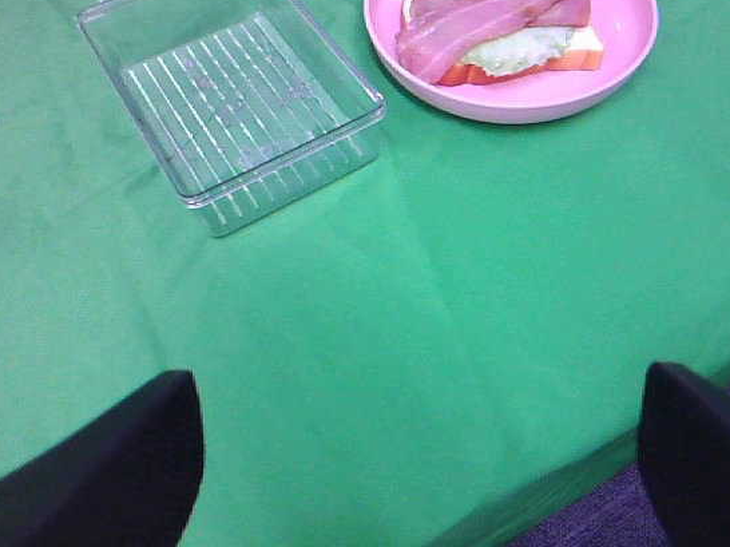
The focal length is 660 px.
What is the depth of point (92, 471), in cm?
8.3
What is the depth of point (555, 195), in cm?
42.7
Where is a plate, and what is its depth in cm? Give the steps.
Pixel: (625, 14)
Edges: (371, 36), (655, 36)
Apparent size = 655 - 371 = 284 px
Real size ~ 19.9 cm
Depth = focal length * real size / apparent size = 660 * 19.9 / 284 = 46.2 cm
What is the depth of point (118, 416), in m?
0.097
